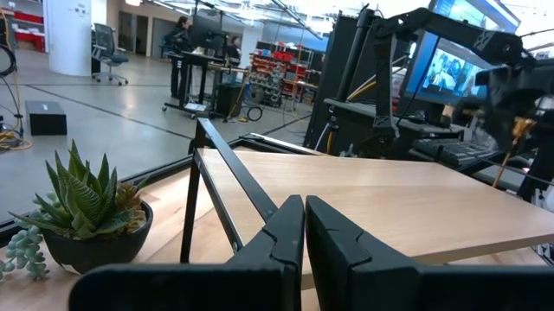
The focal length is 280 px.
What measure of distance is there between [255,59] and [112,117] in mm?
1910

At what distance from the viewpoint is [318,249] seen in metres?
0.086

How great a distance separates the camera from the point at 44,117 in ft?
7.518

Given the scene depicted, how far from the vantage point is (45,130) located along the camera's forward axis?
2317mm

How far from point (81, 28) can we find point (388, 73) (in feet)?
14.405

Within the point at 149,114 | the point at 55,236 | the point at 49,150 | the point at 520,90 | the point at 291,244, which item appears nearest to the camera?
the point at 291,244

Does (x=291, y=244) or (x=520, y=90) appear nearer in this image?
(x=291, y=244)

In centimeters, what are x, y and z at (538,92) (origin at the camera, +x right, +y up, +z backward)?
(44.9, 11.5, -48.0)

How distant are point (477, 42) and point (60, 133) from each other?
2.920 m

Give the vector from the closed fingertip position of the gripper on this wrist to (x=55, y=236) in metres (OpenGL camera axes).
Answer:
(-0.240, -0.061, -0.175)

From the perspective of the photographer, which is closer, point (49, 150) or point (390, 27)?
point (390, 27)

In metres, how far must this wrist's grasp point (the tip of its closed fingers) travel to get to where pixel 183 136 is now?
2.739

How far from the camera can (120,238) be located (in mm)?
301

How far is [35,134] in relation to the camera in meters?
2.285

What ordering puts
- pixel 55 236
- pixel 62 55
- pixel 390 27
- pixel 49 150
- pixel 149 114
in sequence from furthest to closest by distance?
pixel 62 55 → pixel 149 114 → pixel 49 150 → pixel 390 27 → pixel 55 236

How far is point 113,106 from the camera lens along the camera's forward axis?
10.289 feet

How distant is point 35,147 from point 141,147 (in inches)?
28.08

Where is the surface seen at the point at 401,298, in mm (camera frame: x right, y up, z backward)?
(17, -20, -40)

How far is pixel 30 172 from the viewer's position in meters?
1.767

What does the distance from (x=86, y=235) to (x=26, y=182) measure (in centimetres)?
191.3

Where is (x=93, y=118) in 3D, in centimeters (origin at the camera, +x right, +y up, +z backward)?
(-184.5, 39.1, -275.0)

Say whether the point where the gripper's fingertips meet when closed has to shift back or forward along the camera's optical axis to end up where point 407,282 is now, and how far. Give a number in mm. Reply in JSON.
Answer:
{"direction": "back", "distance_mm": 71}

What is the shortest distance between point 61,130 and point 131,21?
2.468m

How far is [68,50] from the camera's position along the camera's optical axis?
368.2 centimetres

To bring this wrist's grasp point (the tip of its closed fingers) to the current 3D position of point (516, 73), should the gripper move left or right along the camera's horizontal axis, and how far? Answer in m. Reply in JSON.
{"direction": "right", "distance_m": 0.420}

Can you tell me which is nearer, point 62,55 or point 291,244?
point 291,244

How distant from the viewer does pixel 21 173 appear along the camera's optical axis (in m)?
1.741
